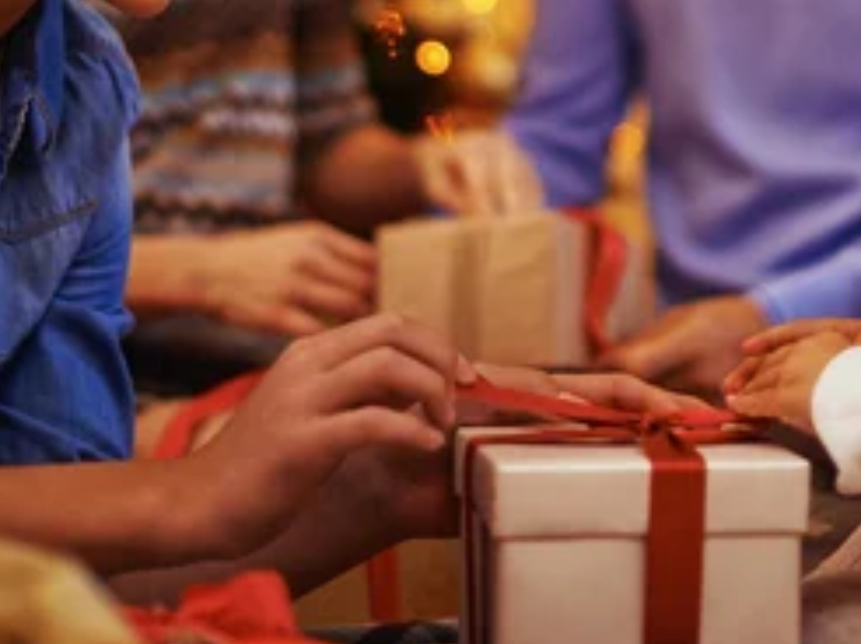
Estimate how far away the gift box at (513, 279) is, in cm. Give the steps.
Endpoints: (375, 293), (652, 291)
True size ≈ 25.0 cm
Size in pixels = sqrt((652 - 375)^2 + (293 - 291)^2) = 277 px
Focal length ≈ 2560 px
Distance = focal length * true size / size in pixels = 2560 * 25.0 / 277 = 231.0 cm
